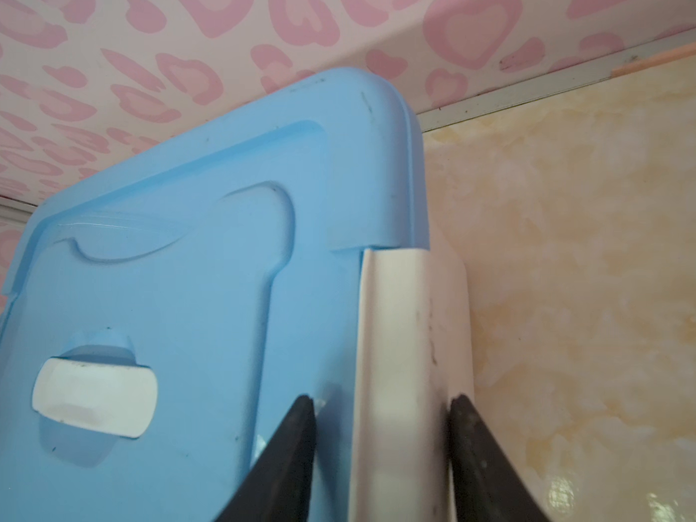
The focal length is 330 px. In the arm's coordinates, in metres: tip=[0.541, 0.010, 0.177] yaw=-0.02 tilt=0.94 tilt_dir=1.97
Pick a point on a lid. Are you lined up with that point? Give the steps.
Lid: at (185, 267)
Spot straight below the gripper: (376, 415)
Gap right in the picture ≈ -0.091 m
Gap up in the picture ≈ 0.049 m
Picture right, in the arm's axes = (cos(yaw), sin(yaw)) = (cos(-0.02), sin(-0.02)) = (1.000, -0.020)
Picture up, in the arm's axes = (-sin(yaw), cos(yaw)) = (0.020, 1.000)
Move = gap right × picture right + gap up × picture up = -0.091 × (1.000, -0.020) + 0.049 × (0.020, 1.000) = (-0.090, 0.051) m
Target = tip + move = (0.541, 0.010) + (-0.090, 0.051) = (0.451, 0.061) m
Distance to move = √((-0.090)² + 0.051²) = 0.103 m
Lined up (within 0.02 m)? 0.103 ≥ 0.02, so no
